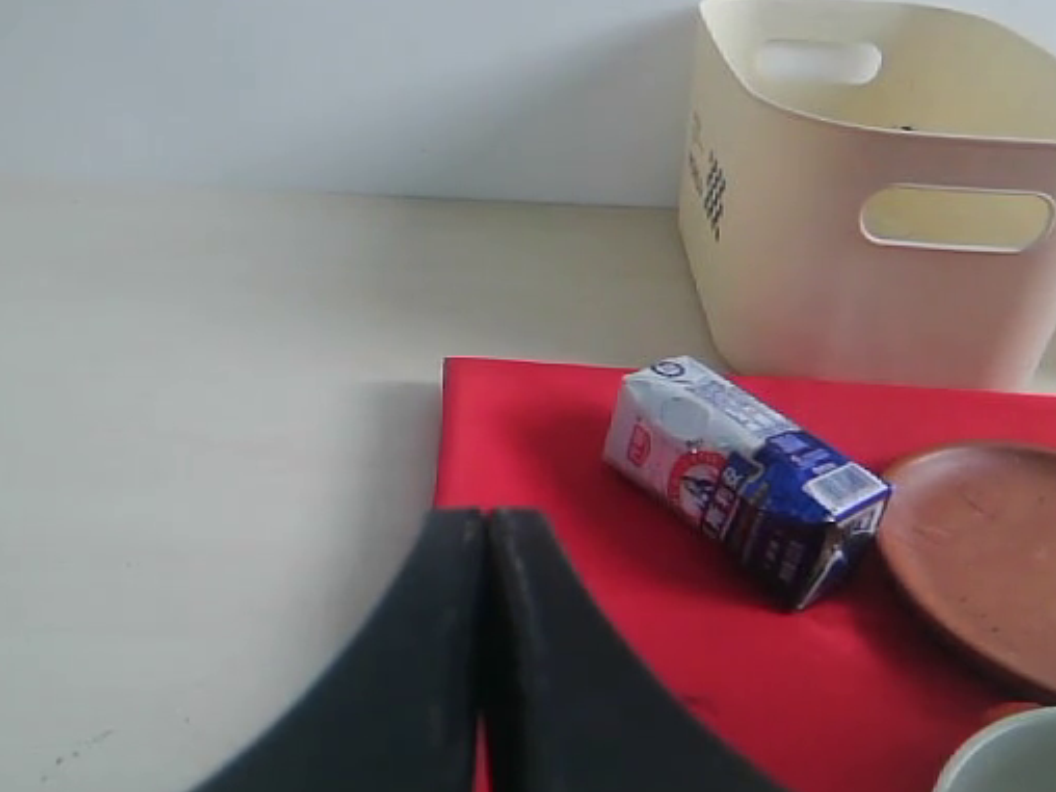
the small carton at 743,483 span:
10.6 cm
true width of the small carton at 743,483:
5.3 cm
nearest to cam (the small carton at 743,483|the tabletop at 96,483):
the small carton
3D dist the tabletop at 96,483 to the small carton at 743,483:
26.6 cm
